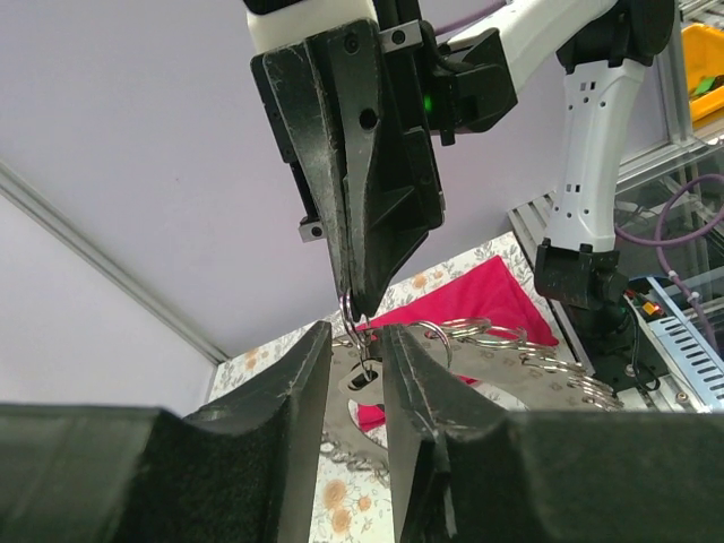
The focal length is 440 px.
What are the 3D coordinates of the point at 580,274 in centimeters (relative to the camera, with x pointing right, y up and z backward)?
(23.4, 0.3, -47.4)

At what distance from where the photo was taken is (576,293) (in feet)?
1.59

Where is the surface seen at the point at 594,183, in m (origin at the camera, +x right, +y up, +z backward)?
(0.242, 0.098, -0.459)

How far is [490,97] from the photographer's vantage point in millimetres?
302

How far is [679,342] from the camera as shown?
0.51 m

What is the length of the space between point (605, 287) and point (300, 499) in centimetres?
47.2

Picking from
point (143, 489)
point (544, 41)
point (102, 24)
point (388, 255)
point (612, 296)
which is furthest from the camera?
point (102, 24)

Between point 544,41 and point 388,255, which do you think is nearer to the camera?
point 388,255

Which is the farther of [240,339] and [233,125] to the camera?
[240,339]

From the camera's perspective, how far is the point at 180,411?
906 mm

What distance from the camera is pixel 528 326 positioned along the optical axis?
0.61 m

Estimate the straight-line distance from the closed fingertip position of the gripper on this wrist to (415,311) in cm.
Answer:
61.8

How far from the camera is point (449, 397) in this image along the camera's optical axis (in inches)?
3.29

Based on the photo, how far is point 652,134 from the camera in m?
0.73

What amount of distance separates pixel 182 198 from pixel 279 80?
27.14 inches

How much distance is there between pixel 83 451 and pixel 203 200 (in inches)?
33.04

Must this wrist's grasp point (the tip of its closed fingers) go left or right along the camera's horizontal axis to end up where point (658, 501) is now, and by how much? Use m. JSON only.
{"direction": "right", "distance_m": 0.024}

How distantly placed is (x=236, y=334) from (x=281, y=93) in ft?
2.95

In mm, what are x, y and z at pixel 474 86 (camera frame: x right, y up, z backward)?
(74, 128, -293)

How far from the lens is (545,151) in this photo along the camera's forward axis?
76.3 centimetres

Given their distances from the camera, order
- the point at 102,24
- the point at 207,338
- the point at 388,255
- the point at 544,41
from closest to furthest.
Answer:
the point at 388,255, the point at 544,41, the point at 102,24, the point at 207,338

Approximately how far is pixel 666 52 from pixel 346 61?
2.267ft

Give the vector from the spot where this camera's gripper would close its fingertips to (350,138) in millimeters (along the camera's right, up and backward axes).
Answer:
(-2, 75, -29)

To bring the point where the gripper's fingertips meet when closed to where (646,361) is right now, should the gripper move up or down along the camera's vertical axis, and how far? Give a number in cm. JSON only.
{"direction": "down", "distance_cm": 7.8}

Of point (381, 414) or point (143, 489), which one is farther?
point (381, 414)

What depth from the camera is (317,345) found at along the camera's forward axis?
116 mm

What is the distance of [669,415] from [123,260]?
3.268 feet
